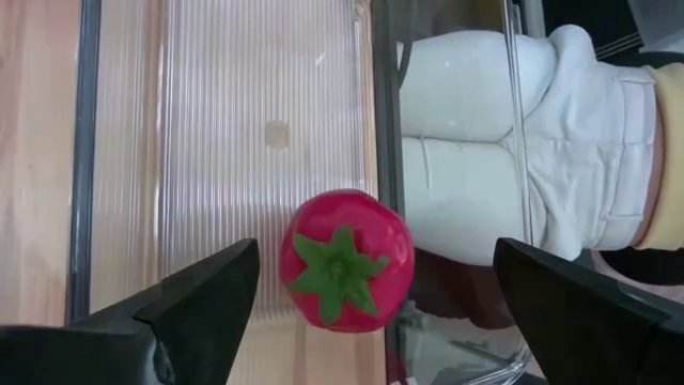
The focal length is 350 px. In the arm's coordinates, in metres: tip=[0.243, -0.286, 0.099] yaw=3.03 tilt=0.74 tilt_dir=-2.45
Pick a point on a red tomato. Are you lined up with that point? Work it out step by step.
Red tomato: at (346, 260)
Where the gripper would land if it went straight down: (324, 255)
Gap right in the picture ≈ 0.008 m
Gap up in the picture ≈ -0.002 m
Picture right, in the arm's axes = (cos(yaw), sin(yaw)) = (cos(3.03), sin(3.03)) = (-0.994, 0.111)
Picture up, in the arm's axes = (-sin(yaw), cos(yaw)) = (-0.111, -0.994)
Move = gap right × picture right + gap up × picture up = 0.008 × (-0.994, 0.111) + (-0.002) × (-0.111, -0.994) = (-0.008, 0.003) m
Goal = tip + move = (0.243, -0.286) + (-0.008, 0.003) = (0.235, -0.283) m
Length of the move = √((-0.008)² + 0.003²) = 0.009 m
Lined up (within 0.02 m)? 0.009 < 0.02, so yes
